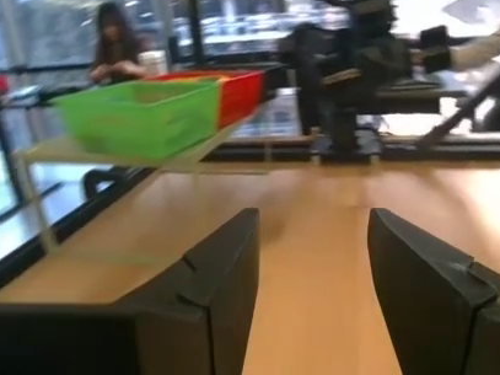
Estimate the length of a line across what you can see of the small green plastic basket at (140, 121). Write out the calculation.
True span ~ 16.3 cm
Edge pixels: (64, 121), (216, 121)
Span in the image = 216 - 64 = 152 px
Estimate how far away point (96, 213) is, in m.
0.601
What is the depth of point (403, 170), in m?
0.693
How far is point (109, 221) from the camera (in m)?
0.575
